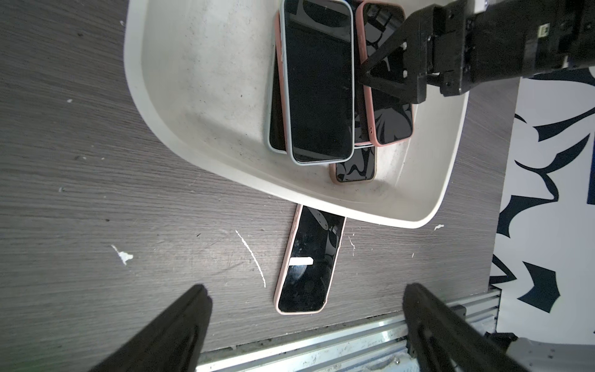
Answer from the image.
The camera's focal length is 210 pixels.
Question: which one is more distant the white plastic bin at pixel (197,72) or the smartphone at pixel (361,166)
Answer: the smartphone

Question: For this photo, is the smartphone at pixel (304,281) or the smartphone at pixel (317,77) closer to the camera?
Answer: the smartphone at pixel (317,77)

